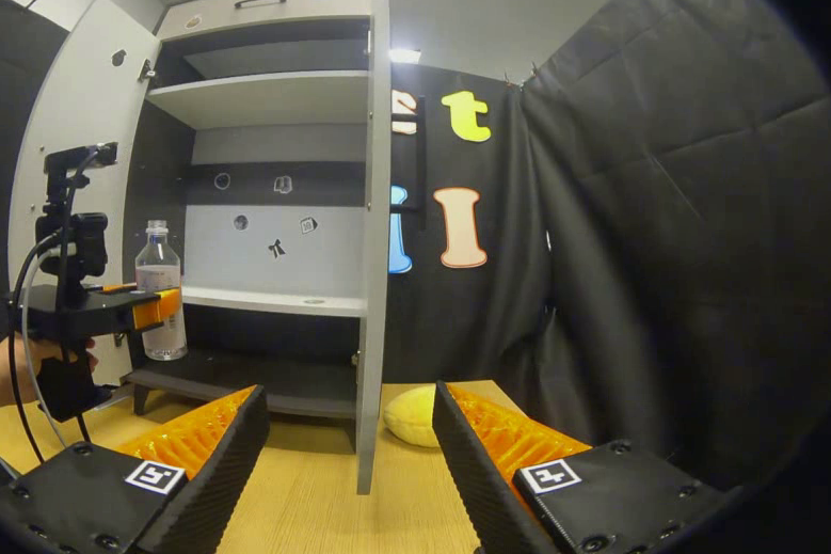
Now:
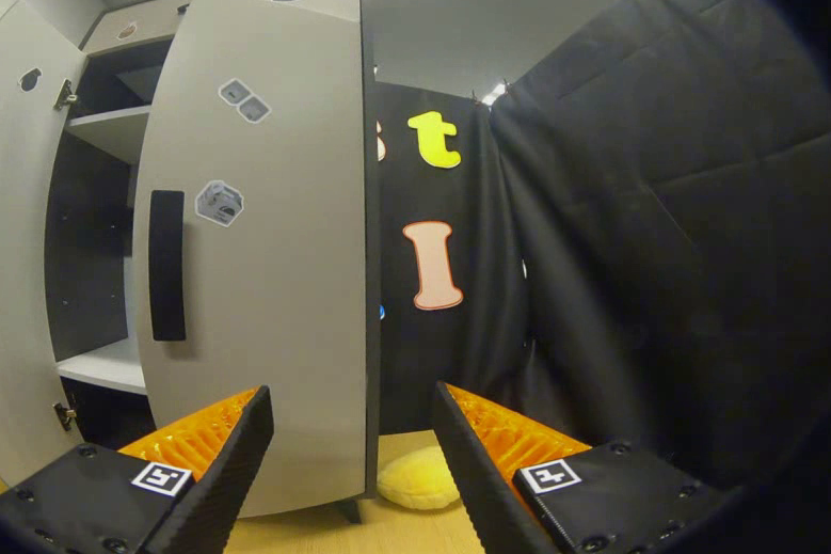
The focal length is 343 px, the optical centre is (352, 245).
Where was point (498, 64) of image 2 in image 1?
[527, 49]
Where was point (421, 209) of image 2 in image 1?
[452, 177]
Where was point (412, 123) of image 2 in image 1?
[445, 101]
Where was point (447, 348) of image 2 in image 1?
[471, 305]
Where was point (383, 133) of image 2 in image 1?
[417, 110]
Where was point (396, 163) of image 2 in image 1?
[430, 137]
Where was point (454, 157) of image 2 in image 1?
[485, 132]
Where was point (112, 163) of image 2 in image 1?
[181, 128]
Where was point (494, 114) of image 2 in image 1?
[524, 94]
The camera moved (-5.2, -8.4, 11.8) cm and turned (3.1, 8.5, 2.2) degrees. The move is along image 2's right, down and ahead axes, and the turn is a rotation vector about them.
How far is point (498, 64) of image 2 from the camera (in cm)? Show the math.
Same point in image 1: (527, 49)
Lens distortion: too large to triangulate
Estimated depth ≈ 120.2 cm
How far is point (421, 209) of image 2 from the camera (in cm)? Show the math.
Same point in image 1: (452, 177)
Lens distortion: too large to triangulate
Estimated depth ≈ 105.0 cm
